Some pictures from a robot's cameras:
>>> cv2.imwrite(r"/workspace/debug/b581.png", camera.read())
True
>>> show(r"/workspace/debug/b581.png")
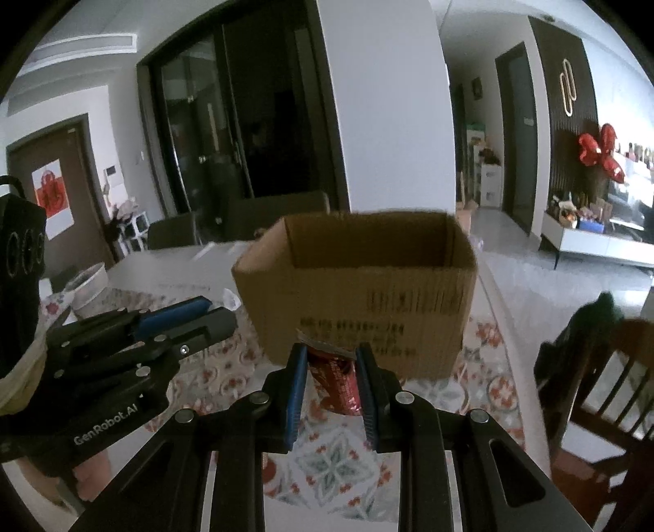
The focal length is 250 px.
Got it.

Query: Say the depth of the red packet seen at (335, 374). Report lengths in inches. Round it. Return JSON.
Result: {"value_in": 5}
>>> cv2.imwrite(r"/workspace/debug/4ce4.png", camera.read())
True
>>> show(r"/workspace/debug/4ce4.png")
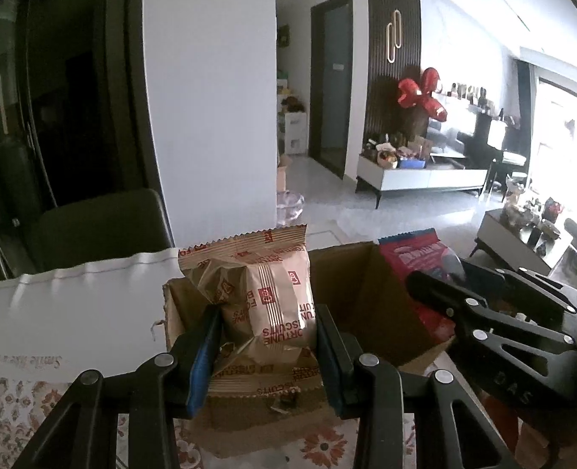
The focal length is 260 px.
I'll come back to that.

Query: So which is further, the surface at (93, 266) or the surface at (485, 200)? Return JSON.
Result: {"value": "surface at (485, 200)"}
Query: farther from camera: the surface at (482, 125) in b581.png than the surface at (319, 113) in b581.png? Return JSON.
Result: {"value": true}
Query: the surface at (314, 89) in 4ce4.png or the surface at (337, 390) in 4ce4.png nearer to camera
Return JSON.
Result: {"value": "surface at (337, 390) in 4ce4.png"}
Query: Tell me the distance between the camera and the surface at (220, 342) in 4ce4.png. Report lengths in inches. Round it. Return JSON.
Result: {"value_in": 4}
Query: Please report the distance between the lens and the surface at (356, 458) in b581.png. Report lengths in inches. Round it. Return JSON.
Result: {"value_in": 8}
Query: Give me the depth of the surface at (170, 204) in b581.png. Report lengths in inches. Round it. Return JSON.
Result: {"value_in": 69}
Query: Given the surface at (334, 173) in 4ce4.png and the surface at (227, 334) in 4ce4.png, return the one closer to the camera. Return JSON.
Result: {"value": "surface at (227, 334) in 4ce4.png"}
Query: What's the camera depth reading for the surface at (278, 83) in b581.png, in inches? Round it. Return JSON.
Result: {"value_in": 47}
